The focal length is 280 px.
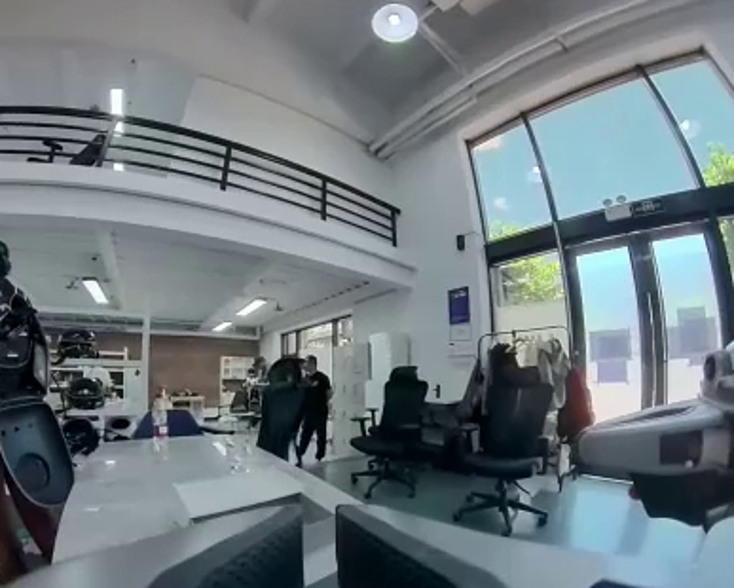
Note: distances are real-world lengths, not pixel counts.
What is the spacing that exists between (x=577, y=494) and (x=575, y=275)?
2.19 meters

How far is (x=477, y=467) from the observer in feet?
5.27

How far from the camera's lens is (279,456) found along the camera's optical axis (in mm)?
1420

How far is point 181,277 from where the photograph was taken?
3.78 metres

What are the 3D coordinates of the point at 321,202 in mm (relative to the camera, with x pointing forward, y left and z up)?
(3683, 552, 1180)

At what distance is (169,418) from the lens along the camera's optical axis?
1.34 metres

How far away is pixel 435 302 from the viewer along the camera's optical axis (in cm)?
384.9

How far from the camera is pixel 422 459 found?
2.87 m

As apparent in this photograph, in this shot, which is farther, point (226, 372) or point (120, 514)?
point (226, 372)

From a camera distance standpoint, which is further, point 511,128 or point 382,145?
point 382,145

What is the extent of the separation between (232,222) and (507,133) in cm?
370.0

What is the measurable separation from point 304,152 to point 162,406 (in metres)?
3.66

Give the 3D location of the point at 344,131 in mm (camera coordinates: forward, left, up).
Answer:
(4407, 291, 2532)

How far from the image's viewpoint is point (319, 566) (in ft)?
1.04

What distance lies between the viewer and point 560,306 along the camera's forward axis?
2.97 meters

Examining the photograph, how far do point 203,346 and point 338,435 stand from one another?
2.83m

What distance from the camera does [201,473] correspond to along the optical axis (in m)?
0.66

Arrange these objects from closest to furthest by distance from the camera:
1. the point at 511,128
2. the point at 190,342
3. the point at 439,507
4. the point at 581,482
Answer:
the point at 439,507, the point at 581,482, the point at 511,128, the point at 190,342

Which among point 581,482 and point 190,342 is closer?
point 581,482

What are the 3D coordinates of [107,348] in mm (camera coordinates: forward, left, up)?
(3888, 4642, -715)

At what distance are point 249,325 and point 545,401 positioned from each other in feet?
15.78

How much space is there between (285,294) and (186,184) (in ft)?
9.22

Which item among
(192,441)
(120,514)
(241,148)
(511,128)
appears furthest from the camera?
(511,128)
